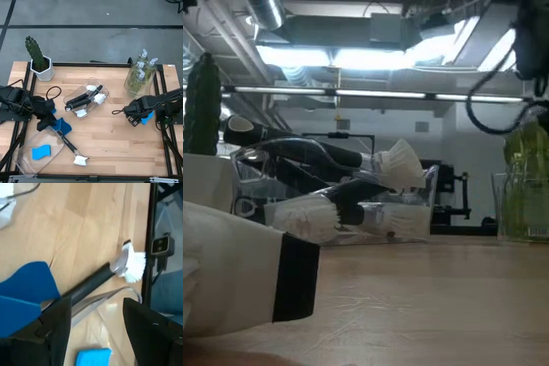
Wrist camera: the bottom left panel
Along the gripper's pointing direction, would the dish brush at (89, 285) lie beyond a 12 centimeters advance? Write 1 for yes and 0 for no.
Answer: 1
